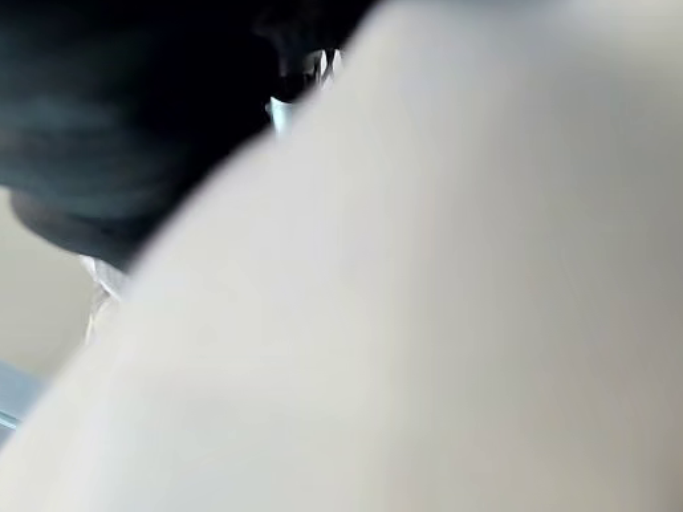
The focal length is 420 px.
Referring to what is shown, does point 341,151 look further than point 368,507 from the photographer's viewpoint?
Yes

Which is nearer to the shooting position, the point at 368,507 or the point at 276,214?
the point at 368,507

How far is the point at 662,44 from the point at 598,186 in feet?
0.16

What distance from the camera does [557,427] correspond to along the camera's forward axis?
9.2cm

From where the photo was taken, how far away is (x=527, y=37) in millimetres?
122

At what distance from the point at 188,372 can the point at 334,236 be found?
0.174ft

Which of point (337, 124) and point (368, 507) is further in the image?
point (337, 124)

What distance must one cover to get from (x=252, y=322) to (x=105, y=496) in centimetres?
5.4

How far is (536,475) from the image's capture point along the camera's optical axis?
0.293 ft

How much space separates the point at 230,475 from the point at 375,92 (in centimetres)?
11.0

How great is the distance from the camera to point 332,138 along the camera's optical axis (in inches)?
4.82

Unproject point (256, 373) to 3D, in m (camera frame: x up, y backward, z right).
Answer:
(-0.030, -0.105, -0.021)

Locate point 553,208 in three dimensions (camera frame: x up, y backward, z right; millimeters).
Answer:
(12, -106, 53)

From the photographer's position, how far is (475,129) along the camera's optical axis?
11.4 cm

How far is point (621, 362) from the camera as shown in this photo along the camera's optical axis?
93mm

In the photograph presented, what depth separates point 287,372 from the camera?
0.339 feet

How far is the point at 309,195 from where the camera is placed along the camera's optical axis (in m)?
0.12

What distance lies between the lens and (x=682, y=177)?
3.85 inches

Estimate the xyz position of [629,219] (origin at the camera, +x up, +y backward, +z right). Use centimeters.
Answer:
(0.8, -9.8, 6.6)

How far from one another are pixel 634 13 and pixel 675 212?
6.2cm

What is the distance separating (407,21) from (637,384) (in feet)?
0.38
